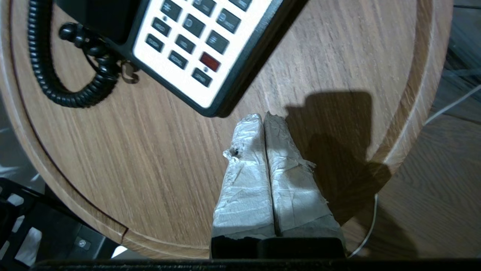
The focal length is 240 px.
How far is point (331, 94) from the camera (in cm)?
18.4
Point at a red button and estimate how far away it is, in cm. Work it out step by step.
Position in the image: (209, 61)
Edge pixels: (202, 56), (218, 67)
Size in pixels = sqrt((218 - 202)^2 + (67 - 56)^2) = 19 px
True size: about 1.4 cm
Depth = focal length * true size / size in pixels = 240 * 1.4 / 19 = 17.7 cm
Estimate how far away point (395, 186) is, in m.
0.738
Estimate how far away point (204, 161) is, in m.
0.218
